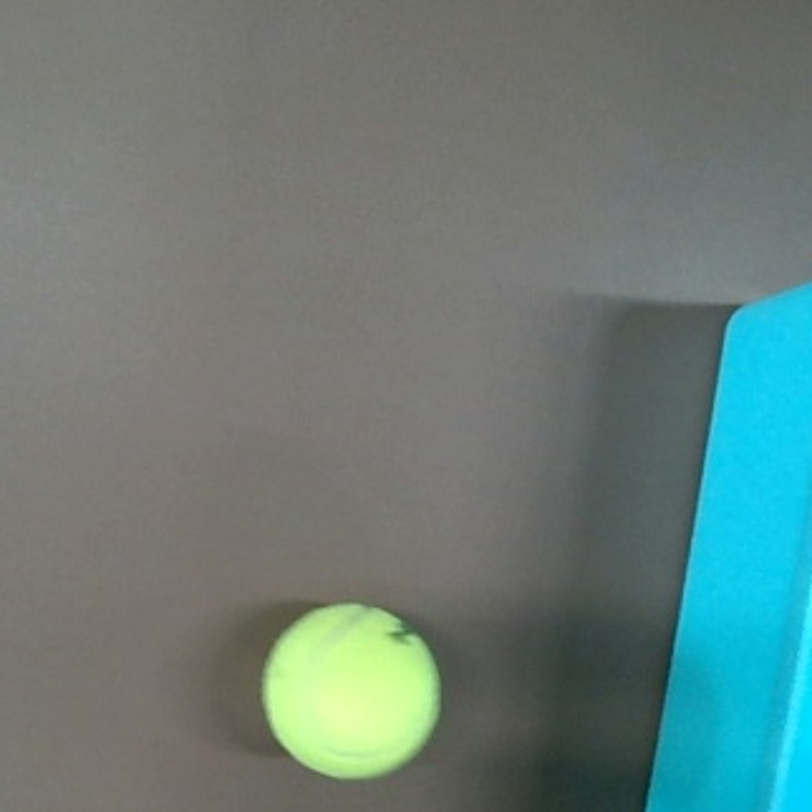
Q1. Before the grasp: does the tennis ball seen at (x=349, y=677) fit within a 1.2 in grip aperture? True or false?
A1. false

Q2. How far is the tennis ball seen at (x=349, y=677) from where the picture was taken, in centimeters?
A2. 35.2 cm

